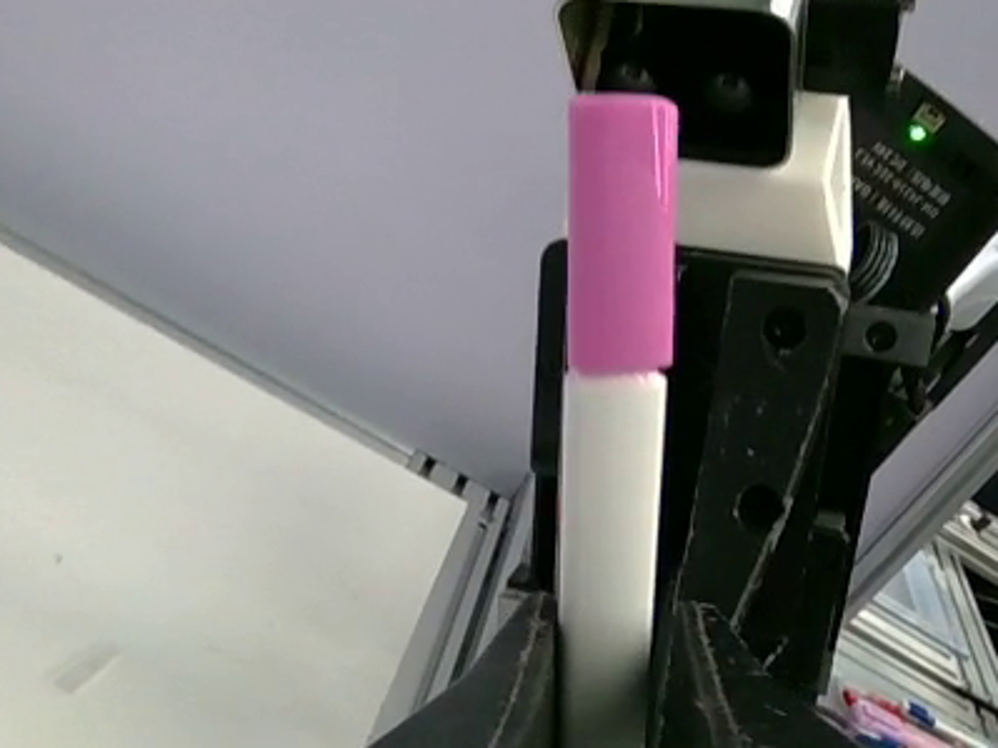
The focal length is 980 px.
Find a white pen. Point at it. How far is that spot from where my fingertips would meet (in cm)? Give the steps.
Where the fingertips would meet: pixel (629, 631), depth: about 14.9 cm
White pen: pixel (624, 133), depth: about 10.6 cm
Ahead = object depth - fingertip depth = 10.6 - 14.9 = -4.3 cm
Right of the fingertips: about 0.0 cm
Down from the fingertips: about -6.0 cm
Total distance = sqrt(ahead^2 + right^2 + down^2) = sqrt((-4.3)^2 + 0.0^2 + (-6.0)^2) = 7.4 cm
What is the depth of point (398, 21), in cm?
67.9
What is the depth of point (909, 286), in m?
0.25
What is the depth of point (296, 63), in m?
0.70
